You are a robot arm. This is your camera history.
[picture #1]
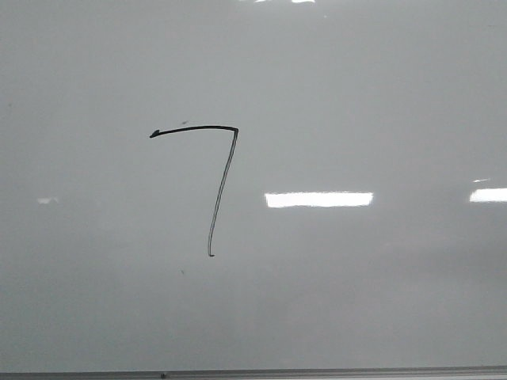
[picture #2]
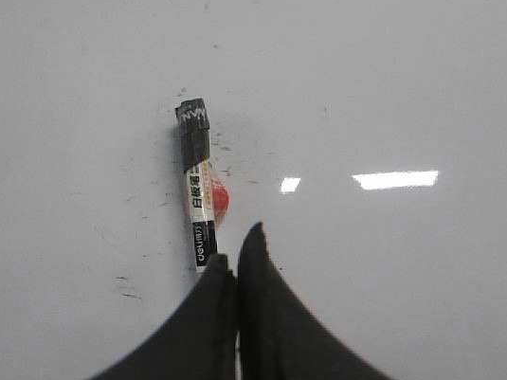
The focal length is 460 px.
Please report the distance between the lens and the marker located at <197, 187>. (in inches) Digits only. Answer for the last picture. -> 11.7
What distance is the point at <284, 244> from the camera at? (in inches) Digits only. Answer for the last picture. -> 12.8
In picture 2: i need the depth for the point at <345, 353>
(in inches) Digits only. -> 3.0
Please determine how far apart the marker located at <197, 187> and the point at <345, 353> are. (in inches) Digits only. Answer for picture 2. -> 9.0
